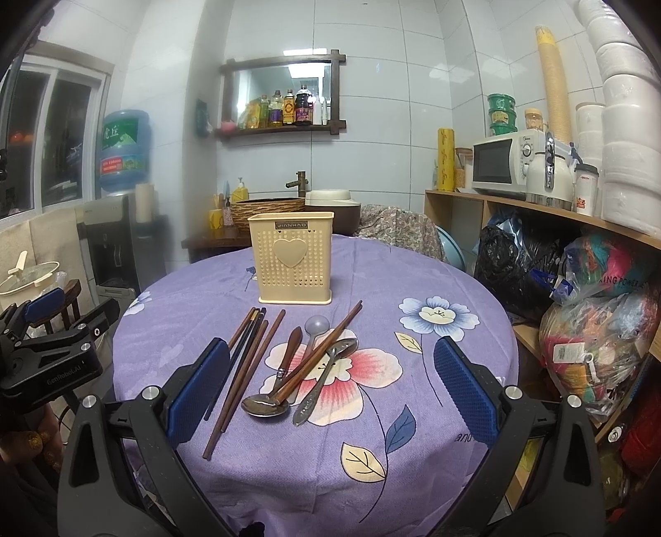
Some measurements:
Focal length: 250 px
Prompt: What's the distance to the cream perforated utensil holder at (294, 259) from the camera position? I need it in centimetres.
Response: 42.0

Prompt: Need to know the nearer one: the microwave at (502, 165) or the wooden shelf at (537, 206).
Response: wooden shelf

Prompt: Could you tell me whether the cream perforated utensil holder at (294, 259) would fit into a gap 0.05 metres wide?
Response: no

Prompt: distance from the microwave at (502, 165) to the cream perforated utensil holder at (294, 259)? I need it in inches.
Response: 36.5

